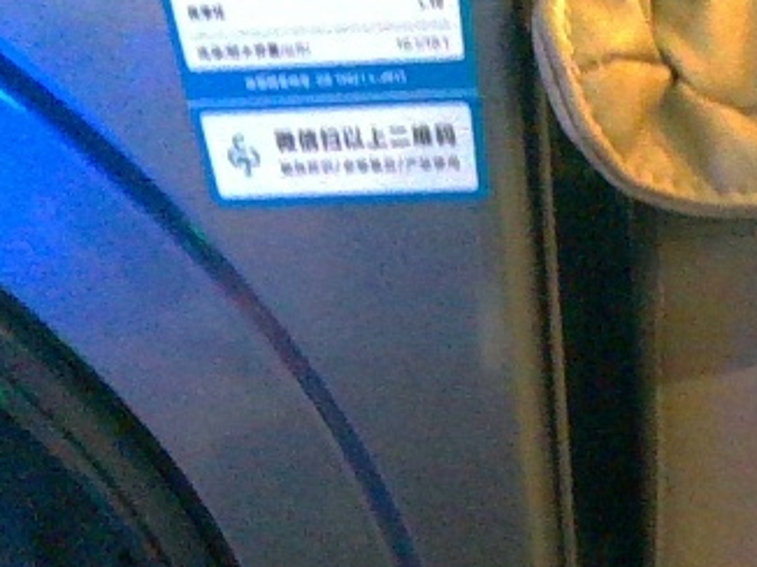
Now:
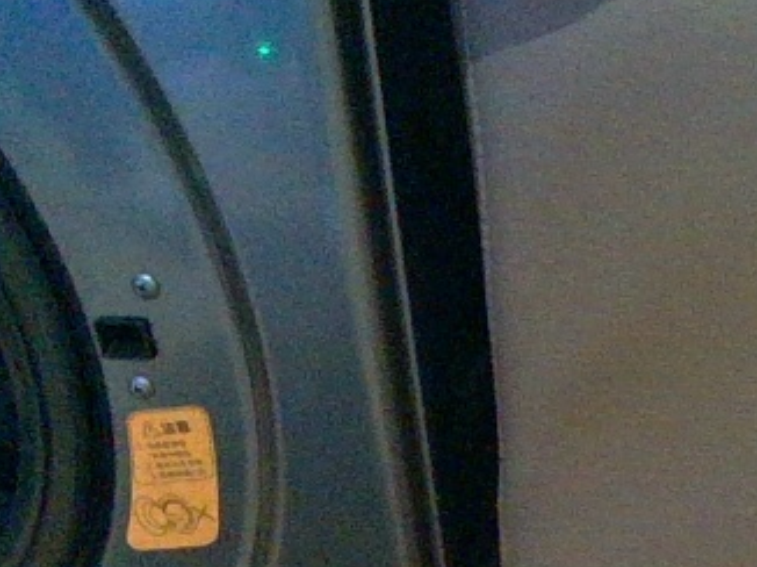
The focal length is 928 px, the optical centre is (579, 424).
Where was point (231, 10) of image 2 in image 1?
[435, 373]
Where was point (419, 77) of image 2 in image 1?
[600, 388]
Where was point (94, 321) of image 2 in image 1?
out of view
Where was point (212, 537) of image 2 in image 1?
out of view
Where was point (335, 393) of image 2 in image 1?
out of view
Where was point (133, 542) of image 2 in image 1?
out of view
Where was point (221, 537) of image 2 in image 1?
out of view
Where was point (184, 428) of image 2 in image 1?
out of view
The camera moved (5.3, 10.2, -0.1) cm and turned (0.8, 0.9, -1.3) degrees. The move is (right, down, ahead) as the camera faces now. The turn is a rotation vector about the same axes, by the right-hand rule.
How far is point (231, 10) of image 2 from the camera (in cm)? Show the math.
Match in image 1: (435, 373)
Lens distortion: small
With the camera's turn undone = (435, 373) rotated by (-0.8, -0.9, 1.3) degrees = (421, 382)
Disparity in y = 382 − 10 = 372 px
Pixels from centre = 382 − 424 = -42 px
Depth = (focal length × move down − pixels from centre × move ahead) ÷ disparity = (928 × 10.2 − (-42) × (-0.1)) ÷ 372 = (9465.6 − 4.2) ÷ 372 = 9461.4 ÷ 372 = 25.4 cm
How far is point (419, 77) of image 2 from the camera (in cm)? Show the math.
Match in image 1: (600, 388)
Lens distortion: small
With the camera's turn undone = (600, 388) rotated by (-0.8, -0.9, 1.3) degrees = (586, 401)
Disparity in y = 401 − 77 = 324 px
Pixels from centre = 401 − 424 = -23 px
Depth = (focal length × move down − pixels from centre × move ahead) ÷ disparity = (928 × 10.2 − (-23) × (-0.1)) ÷ 324 = (9465.6 − 2.3) ÷ 324 = 9463.3 ÷ 324 = 29.2 cm
